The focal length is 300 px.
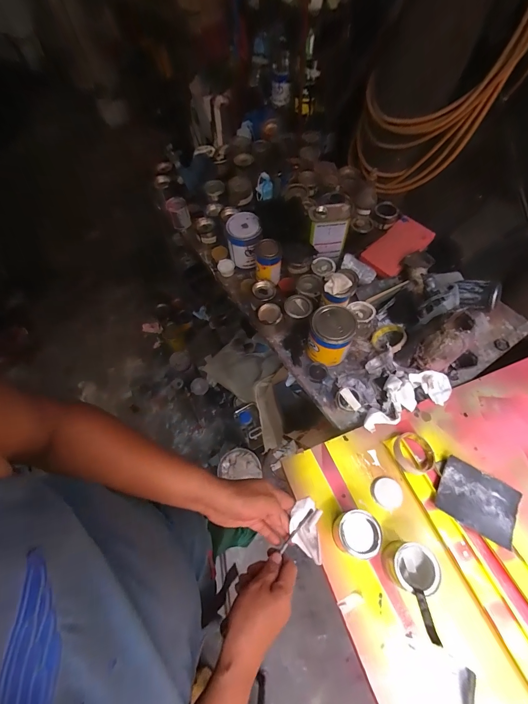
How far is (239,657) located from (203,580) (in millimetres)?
157

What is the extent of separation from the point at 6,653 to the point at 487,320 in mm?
985

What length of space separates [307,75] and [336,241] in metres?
0.718

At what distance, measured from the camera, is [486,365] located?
763 millimetres

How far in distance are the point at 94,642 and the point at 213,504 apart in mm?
195

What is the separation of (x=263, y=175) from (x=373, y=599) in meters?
1.024

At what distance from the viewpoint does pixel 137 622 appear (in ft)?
0.847

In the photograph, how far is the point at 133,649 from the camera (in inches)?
9.84

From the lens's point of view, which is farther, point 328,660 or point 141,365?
point 141,365

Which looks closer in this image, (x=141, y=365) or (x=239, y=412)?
(x=239, y=412)

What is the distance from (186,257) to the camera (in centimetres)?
155.5

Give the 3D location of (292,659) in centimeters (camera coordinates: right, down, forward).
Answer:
(10.1, 107.3, 105.9)

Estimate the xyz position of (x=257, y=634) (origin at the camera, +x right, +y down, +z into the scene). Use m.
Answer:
(-0.008, 0.333, 0.358)

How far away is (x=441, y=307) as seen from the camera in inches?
29.25

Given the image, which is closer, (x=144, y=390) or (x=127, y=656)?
(x=127, y=656)

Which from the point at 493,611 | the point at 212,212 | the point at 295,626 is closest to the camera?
the point at 493,611

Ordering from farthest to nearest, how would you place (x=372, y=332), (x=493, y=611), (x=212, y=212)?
1. (x=212, y=212)
2. (x=372, y=332)
3. (x=493, y=611)

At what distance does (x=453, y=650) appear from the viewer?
0.482 m

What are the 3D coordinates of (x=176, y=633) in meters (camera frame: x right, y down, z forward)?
(-0.088, 0.282, 0.305)

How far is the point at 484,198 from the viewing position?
1.067 m

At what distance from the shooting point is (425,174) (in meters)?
1.008

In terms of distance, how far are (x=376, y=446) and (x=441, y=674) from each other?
351 mm

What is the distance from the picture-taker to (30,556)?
0.201 m
